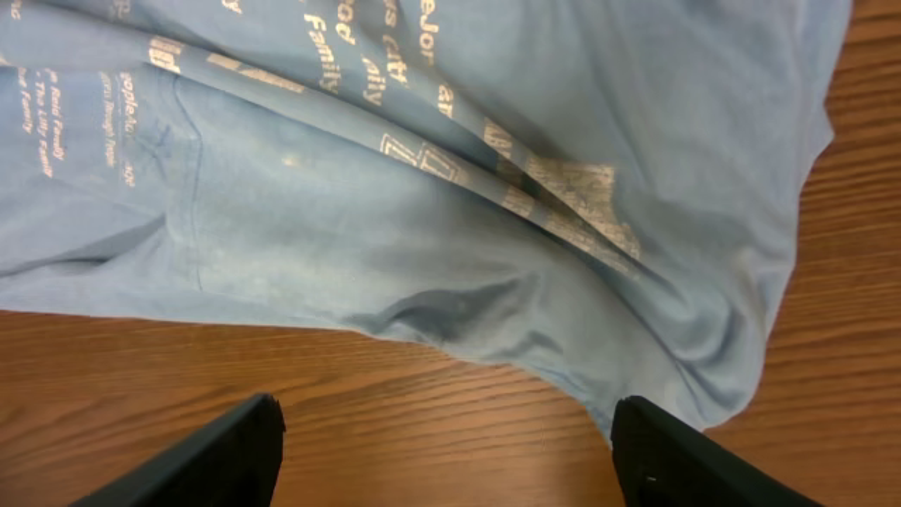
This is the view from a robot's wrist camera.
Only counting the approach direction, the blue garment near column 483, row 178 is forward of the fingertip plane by 14.1 centimeters.
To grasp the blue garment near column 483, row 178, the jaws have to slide right.
